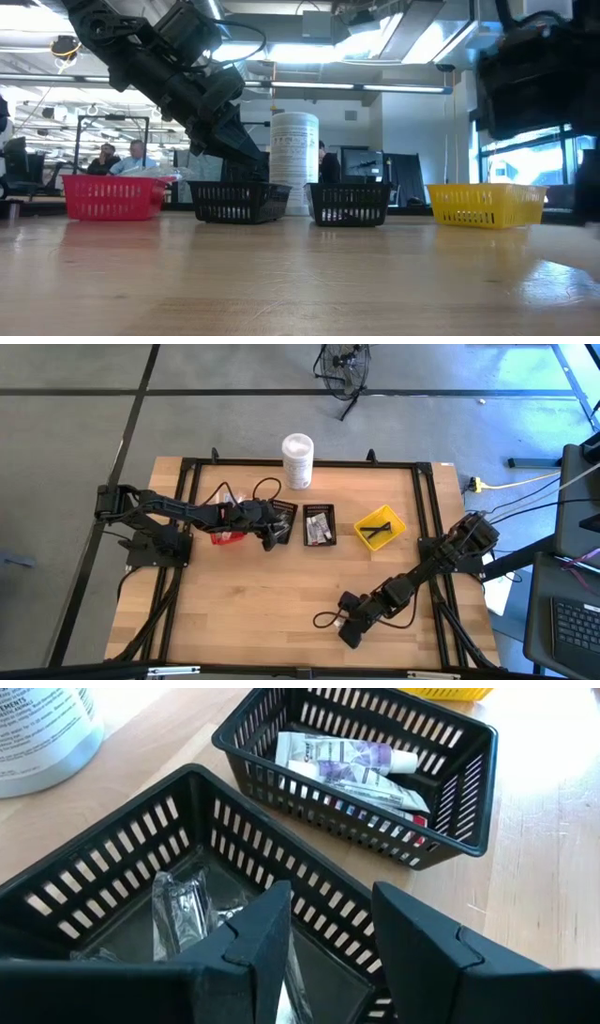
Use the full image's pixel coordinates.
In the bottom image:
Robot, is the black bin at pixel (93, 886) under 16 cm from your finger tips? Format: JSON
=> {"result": true}
